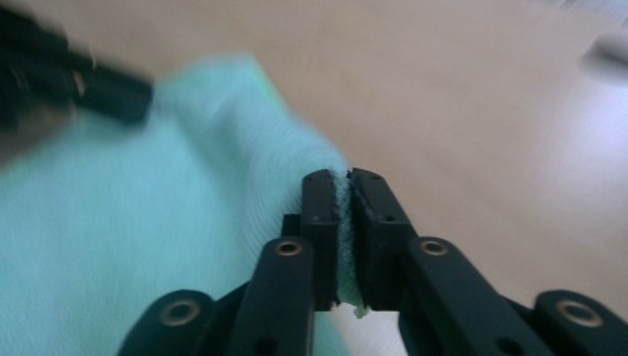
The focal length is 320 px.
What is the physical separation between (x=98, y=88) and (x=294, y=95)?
5.35 inches

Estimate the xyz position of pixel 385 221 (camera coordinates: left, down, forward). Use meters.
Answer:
(-0.018, 0.011, 0.078)

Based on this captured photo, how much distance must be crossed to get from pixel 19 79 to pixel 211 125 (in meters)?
0.11

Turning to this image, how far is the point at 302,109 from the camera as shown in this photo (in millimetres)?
250

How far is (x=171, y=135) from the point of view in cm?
23.5

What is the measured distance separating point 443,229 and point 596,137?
14.7 centimetres

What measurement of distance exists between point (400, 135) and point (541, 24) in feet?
0.74

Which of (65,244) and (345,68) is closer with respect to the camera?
(65,244)

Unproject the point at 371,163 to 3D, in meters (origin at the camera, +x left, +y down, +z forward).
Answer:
(-0.039, -0.009, 0.218)

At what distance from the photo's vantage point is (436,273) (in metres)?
0.06

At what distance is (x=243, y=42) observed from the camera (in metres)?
0.31

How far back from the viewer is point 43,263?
17.8 centimetres

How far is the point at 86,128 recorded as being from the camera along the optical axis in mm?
241

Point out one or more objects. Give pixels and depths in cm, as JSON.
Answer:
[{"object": "cloth", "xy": [111, 223], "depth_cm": 19.3}]

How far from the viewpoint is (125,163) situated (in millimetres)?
220

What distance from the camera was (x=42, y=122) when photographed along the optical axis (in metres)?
0.24

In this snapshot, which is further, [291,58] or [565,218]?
[291,58]
